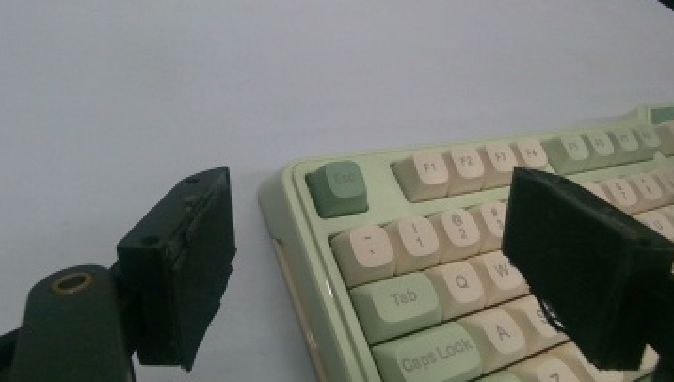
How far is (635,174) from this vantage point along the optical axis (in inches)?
8.29

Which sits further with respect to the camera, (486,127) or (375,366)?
(486,127)

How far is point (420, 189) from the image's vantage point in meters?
0.159

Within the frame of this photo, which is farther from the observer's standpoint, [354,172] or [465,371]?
[354,172]

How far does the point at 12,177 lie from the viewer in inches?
6.18

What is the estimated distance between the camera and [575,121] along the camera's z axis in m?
0.289

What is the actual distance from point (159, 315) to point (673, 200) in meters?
0.237

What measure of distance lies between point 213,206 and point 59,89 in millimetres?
161

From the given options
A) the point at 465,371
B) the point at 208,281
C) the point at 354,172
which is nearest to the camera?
the point at 208,281

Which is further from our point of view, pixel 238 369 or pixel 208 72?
pixel 208 72

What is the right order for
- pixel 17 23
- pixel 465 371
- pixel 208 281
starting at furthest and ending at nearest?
pixel 17 23, pixel 465 371, pixel 208 281

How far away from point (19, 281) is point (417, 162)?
0.482 feet

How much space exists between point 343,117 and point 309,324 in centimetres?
12.6

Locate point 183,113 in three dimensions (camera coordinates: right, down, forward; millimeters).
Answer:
(-77, -39, 202)

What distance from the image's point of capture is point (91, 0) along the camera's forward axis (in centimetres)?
24.1

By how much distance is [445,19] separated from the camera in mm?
341

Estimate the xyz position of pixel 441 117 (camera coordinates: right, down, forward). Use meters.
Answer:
(0.064, -0.045, 0.253)

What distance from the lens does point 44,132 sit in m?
0.174

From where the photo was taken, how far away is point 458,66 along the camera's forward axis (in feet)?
0.975

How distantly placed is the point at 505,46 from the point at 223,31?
0.227 metres

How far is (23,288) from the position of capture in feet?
0.438

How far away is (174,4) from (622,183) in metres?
0.274

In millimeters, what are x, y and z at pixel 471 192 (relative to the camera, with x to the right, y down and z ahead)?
(57, 1, 174)
